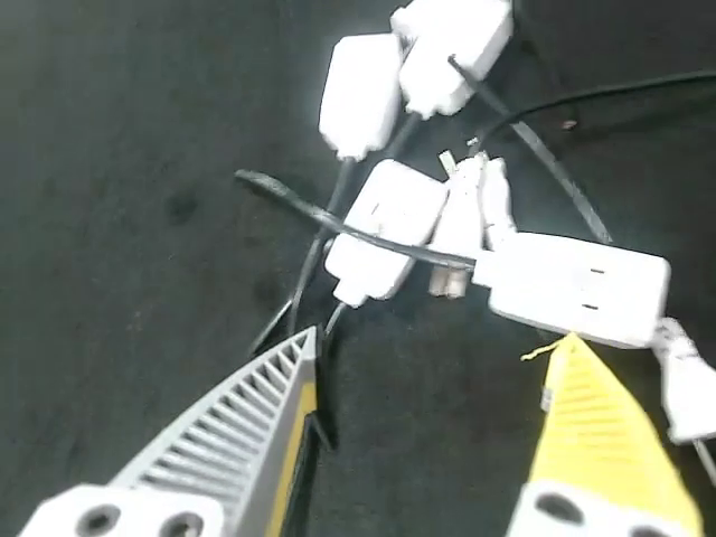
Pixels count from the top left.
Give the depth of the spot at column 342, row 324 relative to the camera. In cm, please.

21.2

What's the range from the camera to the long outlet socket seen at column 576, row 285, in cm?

17.1

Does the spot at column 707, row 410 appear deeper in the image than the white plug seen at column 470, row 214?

no

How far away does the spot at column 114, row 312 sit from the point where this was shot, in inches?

9.8

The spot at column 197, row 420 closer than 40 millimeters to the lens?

no

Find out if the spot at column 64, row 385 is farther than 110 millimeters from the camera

yes

